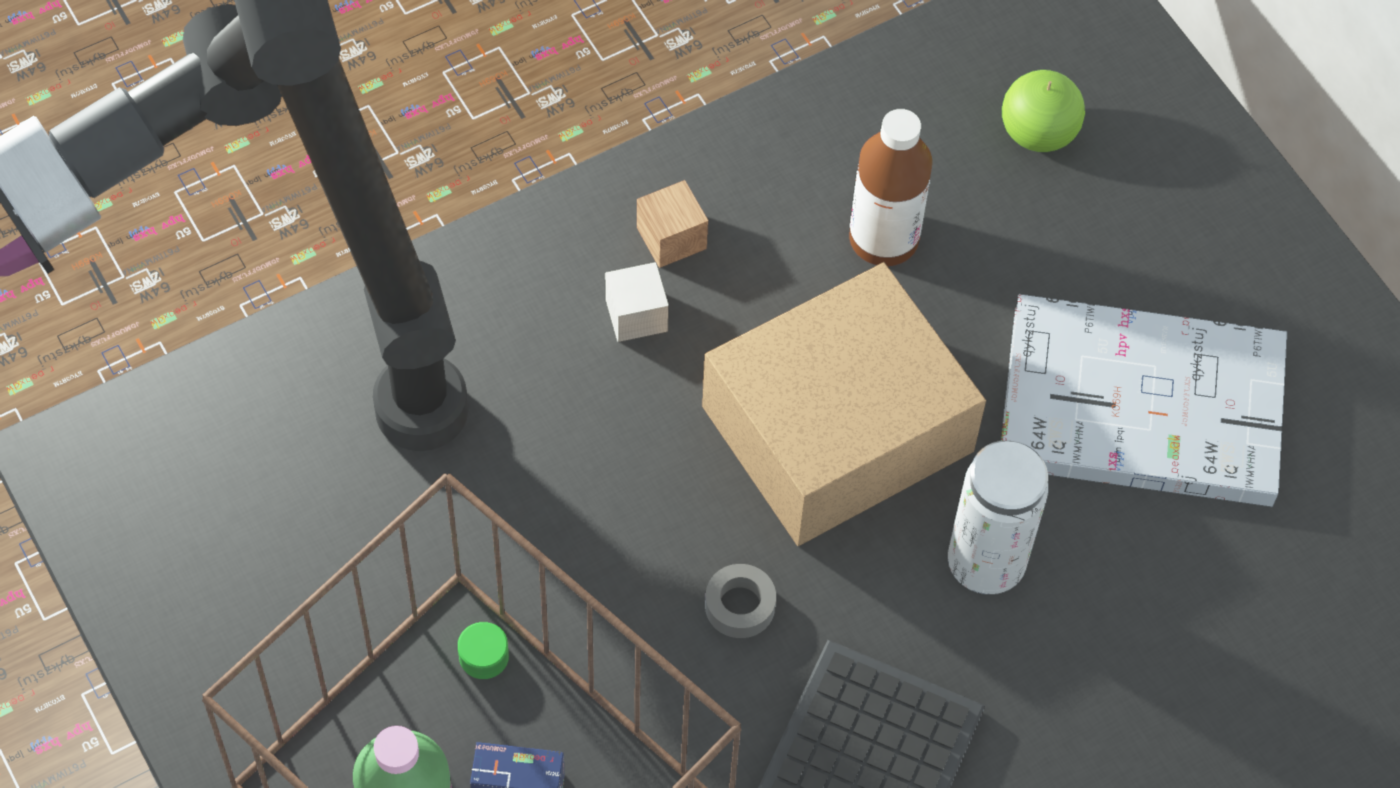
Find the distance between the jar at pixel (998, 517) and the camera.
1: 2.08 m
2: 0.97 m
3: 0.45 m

1

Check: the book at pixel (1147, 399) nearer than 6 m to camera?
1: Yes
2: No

1

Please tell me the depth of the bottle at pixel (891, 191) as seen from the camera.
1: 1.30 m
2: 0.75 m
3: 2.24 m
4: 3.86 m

3

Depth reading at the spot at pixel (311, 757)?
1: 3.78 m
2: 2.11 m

2

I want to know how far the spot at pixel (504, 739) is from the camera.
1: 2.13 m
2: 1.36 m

1

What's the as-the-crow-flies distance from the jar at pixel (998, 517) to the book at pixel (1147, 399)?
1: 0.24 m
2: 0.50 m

1

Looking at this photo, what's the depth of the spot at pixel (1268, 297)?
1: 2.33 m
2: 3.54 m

1

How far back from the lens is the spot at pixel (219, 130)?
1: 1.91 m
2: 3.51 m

2

